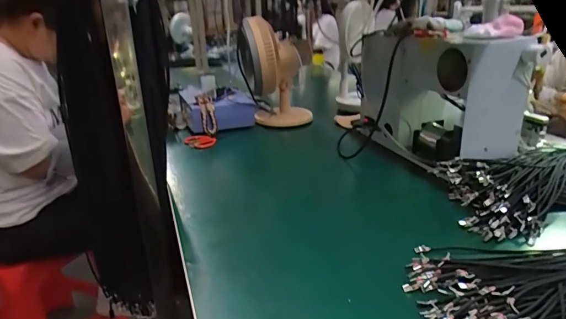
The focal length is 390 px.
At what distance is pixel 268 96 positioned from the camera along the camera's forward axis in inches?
52.08

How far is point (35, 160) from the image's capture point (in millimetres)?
925

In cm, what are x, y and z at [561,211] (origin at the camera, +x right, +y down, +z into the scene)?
(48.9, 9.1, 68.8)

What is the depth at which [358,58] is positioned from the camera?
3.510ft

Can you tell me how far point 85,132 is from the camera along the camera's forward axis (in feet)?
2.639

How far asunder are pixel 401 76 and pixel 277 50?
0.430 metres

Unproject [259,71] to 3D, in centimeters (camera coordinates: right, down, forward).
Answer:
(-7.3, -27.4, 121.7)

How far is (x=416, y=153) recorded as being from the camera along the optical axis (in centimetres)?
90.9

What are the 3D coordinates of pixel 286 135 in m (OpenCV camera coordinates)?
(0.011, -0.074, 1.202)

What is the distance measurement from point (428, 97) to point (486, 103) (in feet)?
0.495

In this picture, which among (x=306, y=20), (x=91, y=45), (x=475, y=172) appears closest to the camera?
(x=91, y=45)

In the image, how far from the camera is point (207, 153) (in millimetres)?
1049

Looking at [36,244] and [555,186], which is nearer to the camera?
[555,186]

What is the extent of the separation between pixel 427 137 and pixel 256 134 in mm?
488

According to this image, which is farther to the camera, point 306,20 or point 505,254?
point 306,20

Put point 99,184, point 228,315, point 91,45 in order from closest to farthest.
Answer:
point 228,315 < point 91,45 < point 99,184

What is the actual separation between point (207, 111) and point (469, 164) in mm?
698

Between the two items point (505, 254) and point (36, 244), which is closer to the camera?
point (505, 254)

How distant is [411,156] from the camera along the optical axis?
0.928 m

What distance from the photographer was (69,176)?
97.7 centimetres

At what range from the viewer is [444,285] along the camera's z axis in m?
0.508

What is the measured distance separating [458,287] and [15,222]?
1002mm

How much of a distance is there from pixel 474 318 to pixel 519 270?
129 millimetres
